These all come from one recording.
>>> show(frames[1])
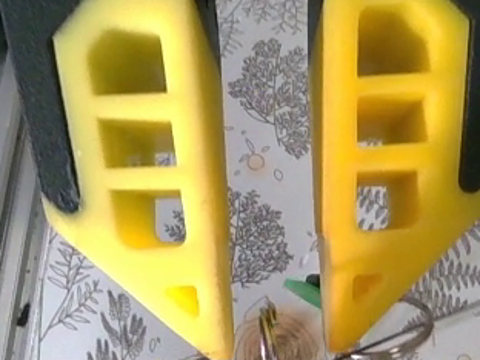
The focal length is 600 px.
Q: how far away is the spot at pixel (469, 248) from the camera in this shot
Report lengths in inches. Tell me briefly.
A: Maybe 12.0 in.
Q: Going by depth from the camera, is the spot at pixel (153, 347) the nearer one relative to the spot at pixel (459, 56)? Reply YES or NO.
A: NO
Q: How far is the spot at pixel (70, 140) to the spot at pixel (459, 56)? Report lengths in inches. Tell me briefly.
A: Somewhere around 2.3 in.
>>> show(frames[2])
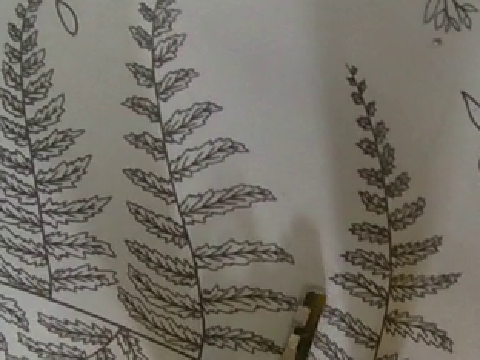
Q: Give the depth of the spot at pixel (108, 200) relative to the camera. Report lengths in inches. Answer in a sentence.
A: It's about 3.6 in away.
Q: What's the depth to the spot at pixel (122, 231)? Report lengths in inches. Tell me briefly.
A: Roughly 3.6 in.
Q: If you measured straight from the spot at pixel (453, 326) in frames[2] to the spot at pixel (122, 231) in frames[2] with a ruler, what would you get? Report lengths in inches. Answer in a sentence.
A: I'd say 2.0 in.
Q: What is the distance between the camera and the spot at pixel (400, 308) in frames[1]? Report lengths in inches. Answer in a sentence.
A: The spot at pixel (400, 308) in frames[1] sits about 11.5 in away.
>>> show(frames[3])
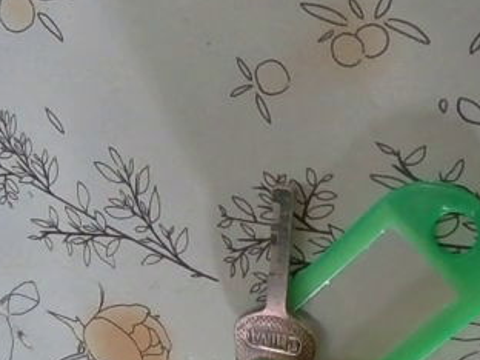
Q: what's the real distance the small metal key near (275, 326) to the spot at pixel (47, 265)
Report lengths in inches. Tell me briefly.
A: Best guess: 1.9 in.
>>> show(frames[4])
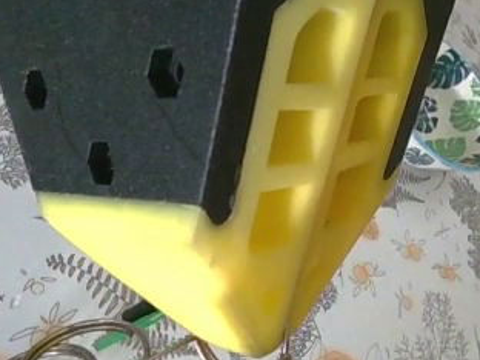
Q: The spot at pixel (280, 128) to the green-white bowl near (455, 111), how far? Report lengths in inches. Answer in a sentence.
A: The distance is about 17.5 in.
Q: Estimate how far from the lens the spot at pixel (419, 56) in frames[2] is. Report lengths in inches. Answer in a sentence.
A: That's 3.2 in.
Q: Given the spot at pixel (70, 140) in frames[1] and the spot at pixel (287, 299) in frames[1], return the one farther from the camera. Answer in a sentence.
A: I think the spot at pixel (287, 299) in frames[1].
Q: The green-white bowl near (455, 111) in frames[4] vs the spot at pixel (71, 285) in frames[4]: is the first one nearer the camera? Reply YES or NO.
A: NO
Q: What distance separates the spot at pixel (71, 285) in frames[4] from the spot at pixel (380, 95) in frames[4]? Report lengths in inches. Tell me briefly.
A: Roughly 9.2 in in a straight line.
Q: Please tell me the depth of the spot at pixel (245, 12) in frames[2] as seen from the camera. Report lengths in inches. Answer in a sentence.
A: It's 3.3 in away.
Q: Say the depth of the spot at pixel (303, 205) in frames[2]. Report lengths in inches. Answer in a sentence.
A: It's roughly 3.5 in from the lens.
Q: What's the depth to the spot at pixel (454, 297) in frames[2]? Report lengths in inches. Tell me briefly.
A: Estimated at 3.5 in.
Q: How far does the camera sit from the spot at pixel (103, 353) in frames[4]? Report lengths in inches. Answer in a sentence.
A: The camera is 11.3 in from the spot at pixel (103, 353) in frames[4].
